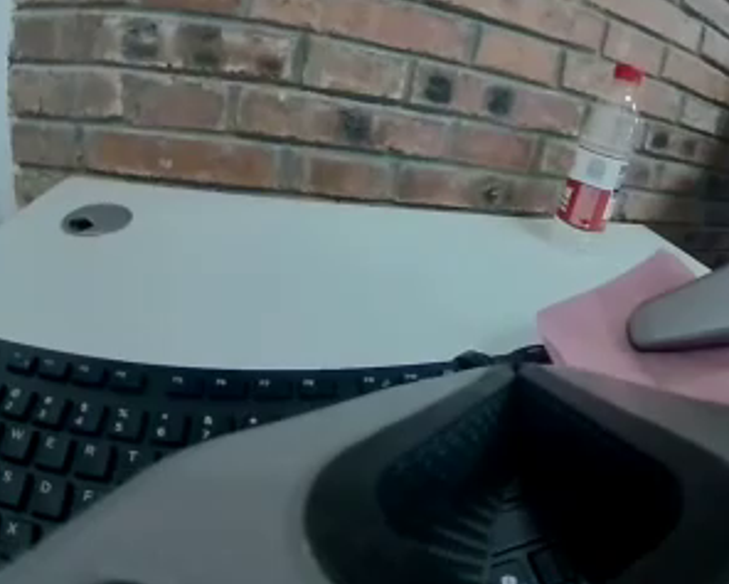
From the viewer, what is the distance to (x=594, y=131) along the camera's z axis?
1.016ft

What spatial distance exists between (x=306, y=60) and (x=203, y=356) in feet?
0.971

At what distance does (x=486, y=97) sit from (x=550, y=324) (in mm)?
301

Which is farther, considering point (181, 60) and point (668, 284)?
point (181, 60)

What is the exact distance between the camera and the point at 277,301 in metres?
0.292

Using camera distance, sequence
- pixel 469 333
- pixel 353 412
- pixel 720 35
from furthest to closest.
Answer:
pixel 720 35 → pixel 469 333 → pixel 353 412

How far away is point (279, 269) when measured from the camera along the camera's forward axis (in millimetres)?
323

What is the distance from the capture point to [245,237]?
0.359 m

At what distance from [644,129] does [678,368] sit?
44.8cm

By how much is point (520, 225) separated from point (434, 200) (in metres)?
0.117

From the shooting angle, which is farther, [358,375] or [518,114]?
[518,114]

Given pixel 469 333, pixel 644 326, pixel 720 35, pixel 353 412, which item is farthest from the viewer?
pixel 720 35

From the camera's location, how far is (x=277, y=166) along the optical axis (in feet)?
1.375

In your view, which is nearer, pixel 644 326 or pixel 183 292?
pixel 644 326

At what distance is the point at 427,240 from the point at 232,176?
23.0 centimetres

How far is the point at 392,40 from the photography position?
13.47 inches

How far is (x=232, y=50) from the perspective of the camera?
347 mm

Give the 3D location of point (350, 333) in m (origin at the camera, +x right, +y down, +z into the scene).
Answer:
(-0.009, 0.029, 0.271)

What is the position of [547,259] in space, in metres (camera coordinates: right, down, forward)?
(0.195, -0.029, 0.370)

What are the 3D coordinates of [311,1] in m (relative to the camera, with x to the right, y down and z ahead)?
(-0.075, -0.283, 0.319)

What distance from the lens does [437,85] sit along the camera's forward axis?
0.369 meters

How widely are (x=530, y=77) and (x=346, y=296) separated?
332 millimetres

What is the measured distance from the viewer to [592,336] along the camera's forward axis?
0.610 feet
